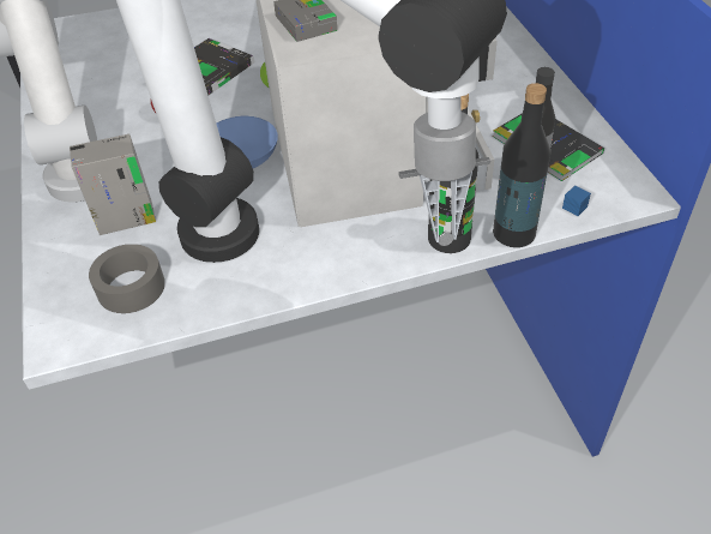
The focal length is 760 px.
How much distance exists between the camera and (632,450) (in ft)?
6.676

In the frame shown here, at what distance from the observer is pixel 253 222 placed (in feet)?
4.356

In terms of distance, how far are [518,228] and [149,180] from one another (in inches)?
27.55

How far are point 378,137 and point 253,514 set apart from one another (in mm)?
1151

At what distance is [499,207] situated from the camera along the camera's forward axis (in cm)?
127.0

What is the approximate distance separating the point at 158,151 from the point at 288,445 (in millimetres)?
941

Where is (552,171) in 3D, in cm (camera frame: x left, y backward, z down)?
(-37.4, -142.7, -18.3)

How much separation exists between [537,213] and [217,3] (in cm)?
108.0

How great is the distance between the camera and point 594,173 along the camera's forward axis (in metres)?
1.430

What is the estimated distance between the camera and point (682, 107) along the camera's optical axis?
128.2cm

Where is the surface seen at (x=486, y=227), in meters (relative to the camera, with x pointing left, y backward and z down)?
(-0.233, -1.345, -0.071)

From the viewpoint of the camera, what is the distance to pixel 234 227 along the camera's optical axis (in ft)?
4.311

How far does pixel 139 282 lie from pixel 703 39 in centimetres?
98.2

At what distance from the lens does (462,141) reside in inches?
35.57

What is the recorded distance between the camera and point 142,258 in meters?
1.281

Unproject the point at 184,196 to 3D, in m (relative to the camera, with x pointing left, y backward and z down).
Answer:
(0.271, -1.224, -0.112)

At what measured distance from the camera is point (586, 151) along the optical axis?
4.760 feet
